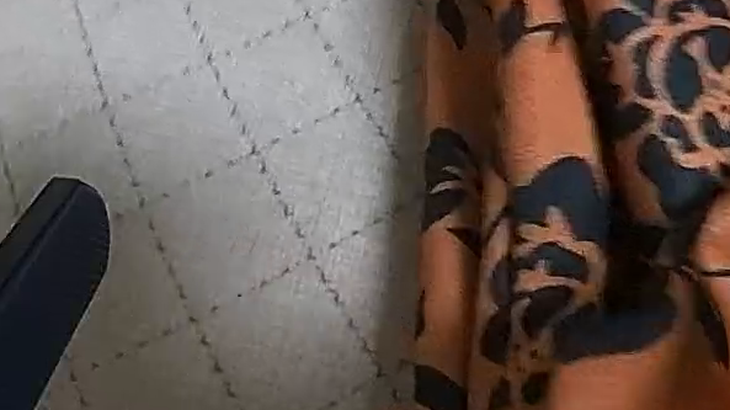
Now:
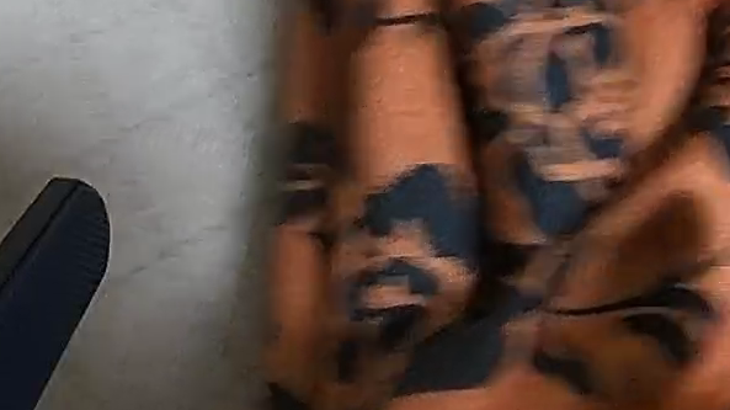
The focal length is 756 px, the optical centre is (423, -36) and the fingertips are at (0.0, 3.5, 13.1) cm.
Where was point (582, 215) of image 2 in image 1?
[706, 200]
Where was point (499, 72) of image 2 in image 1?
[634, 71]
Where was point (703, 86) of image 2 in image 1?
out of view
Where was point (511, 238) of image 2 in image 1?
[646, 221]
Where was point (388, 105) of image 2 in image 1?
[530, 106]
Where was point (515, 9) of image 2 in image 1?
[645, 14]
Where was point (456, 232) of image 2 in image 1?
[594, 218]
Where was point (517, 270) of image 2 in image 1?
[652, 250]
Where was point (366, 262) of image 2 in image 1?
[516, 249]
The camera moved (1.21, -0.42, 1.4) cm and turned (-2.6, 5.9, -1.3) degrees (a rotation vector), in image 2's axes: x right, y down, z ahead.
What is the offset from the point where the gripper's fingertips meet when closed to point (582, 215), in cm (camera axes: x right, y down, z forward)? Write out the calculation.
In image 1: (706, 200)
Lens distortion: too large to triangulate
Depth ~ 12.7 cm
Right of the camera ~ 2.8 cm
Down from the camera ~ 4.5 cm
Offset = (right, down, depth) - fingertips = (2.8, 4.5, 12.7) - (0.0, 3.5, 13.1) = (2.8, 1.0, -0.4) cm
Would the fingertips close on that exact spot? maybe
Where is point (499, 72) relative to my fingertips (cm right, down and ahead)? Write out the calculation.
In image 1: (634, 71)
Lens distortion: too large to triangulate
Depth ~ 14.1 cm
Right of the camera = (x - centre x) * depth / focal length = (499 - 423) * 14.1 / 756 = 1.4 cm
Down from the camera = (y - centre y) * depth / focal length = (72 - (-36)) * 14.1 / 756 = 2.0 cm
Offset = (right, down, depth) - fingertips = (1.4, 2.0, 14.1) - (0.0, 3.5, 13.1) = (1.4, -1.5, 1.0) cm
Would the fingertips close on that exact spot? maybe
